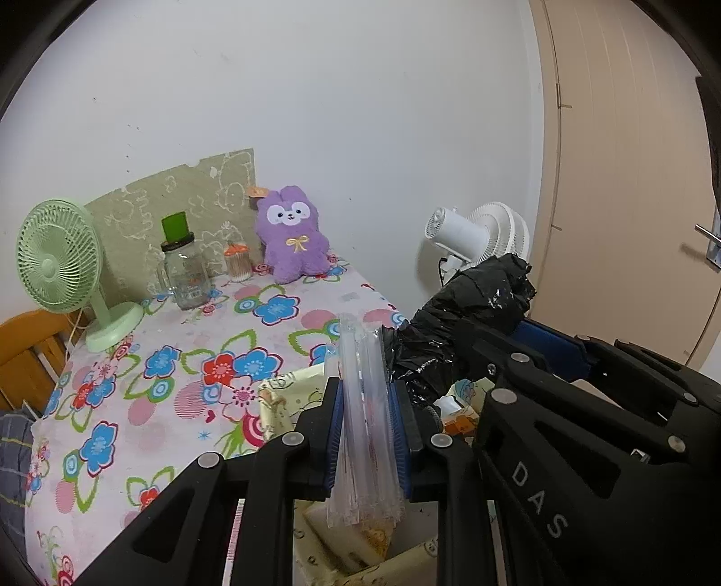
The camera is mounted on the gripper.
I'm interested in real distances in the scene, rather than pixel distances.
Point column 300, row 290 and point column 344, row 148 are 379 millimeters apart.
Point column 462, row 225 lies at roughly 646 millimeters from the camera.
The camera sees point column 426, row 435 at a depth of 79 millimeters.
